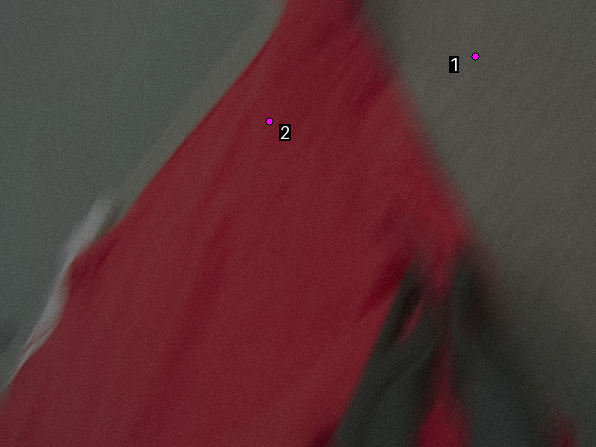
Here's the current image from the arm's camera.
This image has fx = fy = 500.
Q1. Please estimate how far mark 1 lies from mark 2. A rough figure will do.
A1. Estimated: 81mm.

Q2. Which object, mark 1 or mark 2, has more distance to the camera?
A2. Farther: mark 2

